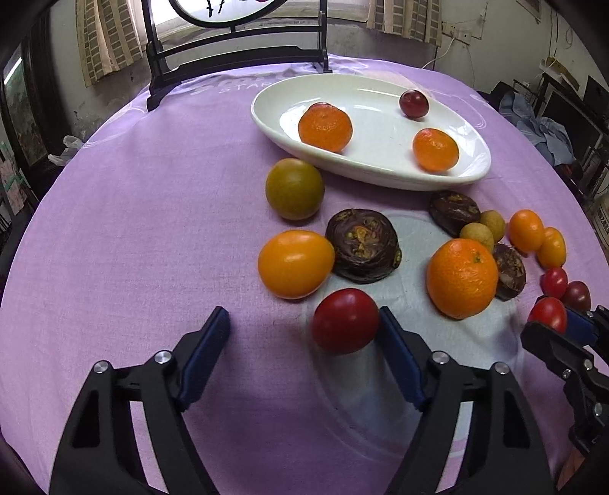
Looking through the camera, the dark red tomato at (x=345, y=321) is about 0.094 metres away.
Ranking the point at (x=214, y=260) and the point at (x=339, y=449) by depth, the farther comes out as the point at (x=214, y=260).
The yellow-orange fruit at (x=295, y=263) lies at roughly 0.106 metres from the camera.
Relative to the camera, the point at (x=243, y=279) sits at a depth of 0.133 metres.
